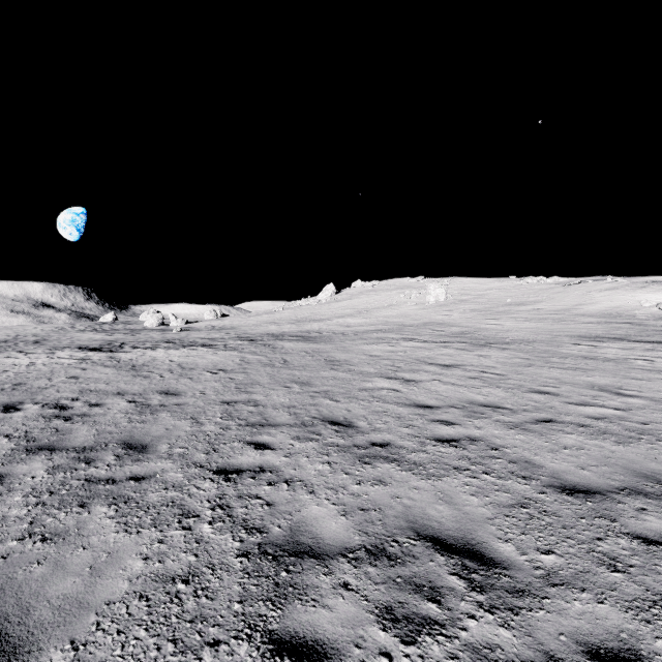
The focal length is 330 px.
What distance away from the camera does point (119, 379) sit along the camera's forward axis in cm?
1245

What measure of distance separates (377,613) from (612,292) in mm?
39319

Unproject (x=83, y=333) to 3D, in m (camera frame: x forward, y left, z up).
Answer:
(42.00, 31.43, -0.33)

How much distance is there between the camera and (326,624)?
108 inches

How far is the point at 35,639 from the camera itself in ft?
8.56

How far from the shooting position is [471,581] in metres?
3.18

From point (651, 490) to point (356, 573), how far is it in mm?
4599

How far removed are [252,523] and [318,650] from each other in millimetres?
1761

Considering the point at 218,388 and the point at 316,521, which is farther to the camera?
the point at 218,388

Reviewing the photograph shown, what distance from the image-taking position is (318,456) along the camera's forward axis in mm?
5902

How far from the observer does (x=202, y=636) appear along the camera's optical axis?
8.65ft

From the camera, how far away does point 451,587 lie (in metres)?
3.12

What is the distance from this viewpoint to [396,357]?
1588 centimetres

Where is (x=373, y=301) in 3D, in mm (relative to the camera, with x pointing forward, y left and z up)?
(49156, -6375, 4378)

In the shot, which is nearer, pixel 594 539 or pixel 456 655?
pixel 456 655

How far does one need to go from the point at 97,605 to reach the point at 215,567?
0.99 metres

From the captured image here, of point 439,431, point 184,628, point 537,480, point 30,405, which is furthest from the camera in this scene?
point 30,405

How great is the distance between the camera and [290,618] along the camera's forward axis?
2.80 metres

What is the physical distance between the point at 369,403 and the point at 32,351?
2435 centimetres

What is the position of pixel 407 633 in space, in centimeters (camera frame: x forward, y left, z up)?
(266, -61, -244)

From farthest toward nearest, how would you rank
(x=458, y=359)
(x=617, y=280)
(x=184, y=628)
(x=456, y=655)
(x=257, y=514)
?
1. (x=617, y=280)
2. (x=458, y=359)
3. (x=257, y=514)
4. (x=184, y=628)
5. (x=456, y=655)

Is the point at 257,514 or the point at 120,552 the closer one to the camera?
the point at 120,552

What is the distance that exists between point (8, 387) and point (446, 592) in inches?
576
